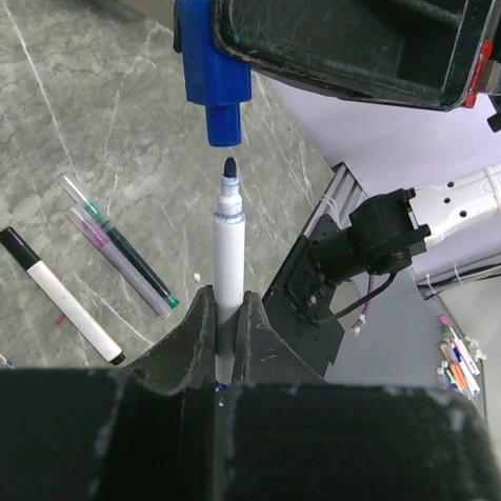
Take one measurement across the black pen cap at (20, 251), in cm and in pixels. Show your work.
True span ≈ 3.0 cm
Edge pixels: (2, 230), (32, 264)
Apparent span = sqrt((32 - 2)^2 + (264 - 230)^2) = 45 px
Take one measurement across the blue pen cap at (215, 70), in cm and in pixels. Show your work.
True span ≈ 1.5 cm
Edge pixels: (185, 74), (250, 67)
Apparent span = sqrt((250 - 185)^2 + (74 - 67)^2) = 65 px
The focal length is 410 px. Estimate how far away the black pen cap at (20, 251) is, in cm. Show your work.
Depth = focal length * true span / apparent span = 410 * 3.0 / 45 = 27.3 cm
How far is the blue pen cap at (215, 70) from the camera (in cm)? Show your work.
Depth = focal length * true span / apparent span = 410 * 1.5 / 65 = 9.5 cm
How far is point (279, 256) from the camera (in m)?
0.515
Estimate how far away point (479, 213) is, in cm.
43.0
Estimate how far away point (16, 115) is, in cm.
32.5
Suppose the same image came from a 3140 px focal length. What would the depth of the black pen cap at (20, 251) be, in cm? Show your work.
Depth = focal length * true span / apparent span = 3140 * 3.0 / 45 = 209.3 cm
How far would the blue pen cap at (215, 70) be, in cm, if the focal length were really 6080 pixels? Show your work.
Depth = focal length * true span / apparent span = 6080 * 1.5 / 65 = 140.3 cm
